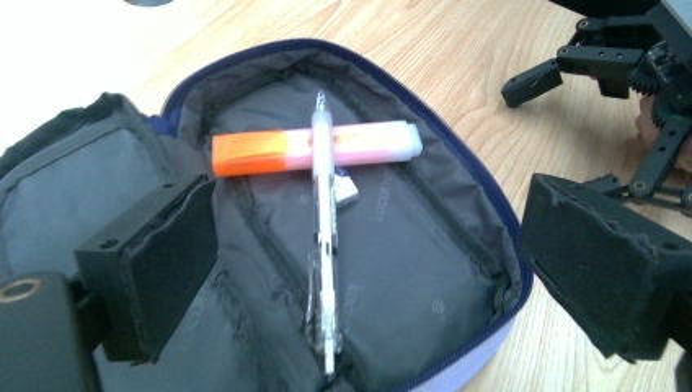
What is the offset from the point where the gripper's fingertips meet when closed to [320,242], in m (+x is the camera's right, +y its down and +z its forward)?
(-0.023, 0.022, 0.072)

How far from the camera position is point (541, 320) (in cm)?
19.8

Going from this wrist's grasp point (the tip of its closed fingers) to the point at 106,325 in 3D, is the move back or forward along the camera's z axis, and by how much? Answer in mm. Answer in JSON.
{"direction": "back", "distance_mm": 45}

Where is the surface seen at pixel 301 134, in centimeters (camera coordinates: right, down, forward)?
(-2.6, -3.5, 20.4)

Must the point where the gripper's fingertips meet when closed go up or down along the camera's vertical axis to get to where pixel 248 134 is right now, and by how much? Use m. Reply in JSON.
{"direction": "up", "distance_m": 0.036}

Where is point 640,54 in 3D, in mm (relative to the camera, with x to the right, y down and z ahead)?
(181, -87, 216)

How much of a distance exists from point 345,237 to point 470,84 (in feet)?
0.581

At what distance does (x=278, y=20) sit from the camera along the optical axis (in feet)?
0.983

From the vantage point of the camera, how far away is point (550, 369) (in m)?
0.186

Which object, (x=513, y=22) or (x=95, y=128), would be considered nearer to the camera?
(x=95, y=128)

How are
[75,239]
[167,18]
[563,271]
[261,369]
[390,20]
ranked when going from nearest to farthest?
[563,271] → [261,369] → [75,239] → [167,18] → [390,20]

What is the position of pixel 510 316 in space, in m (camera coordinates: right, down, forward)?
(0.073, 0.053, 0.156)

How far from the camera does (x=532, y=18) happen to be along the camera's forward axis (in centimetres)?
34.8

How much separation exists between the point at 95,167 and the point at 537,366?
250mm

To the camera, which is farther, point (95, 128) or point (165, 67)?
point (165, 67)

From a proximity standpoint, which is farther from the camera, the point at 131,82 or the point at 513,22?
the point at 513,22

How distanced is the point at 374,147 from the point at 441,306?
94 millimetres

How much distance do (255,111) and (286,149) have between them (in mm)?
54

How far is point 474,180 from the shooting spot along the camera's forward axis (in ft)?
0.691

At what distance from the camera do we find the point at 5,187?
0.175 m

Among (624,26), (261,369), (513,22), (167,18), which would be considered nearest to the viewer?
(261,369)

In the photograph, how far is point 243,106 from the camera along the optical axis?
0.235 metres

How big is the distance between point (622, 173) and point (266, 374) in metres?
0.280

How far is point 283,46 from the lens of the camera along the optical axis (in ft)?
0.717

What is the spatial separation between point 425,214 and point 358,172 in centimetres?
4.8

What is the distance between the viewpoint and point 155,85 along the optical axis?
0.250 metres

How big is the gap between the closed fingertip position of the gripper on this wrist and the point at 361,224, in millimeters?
97
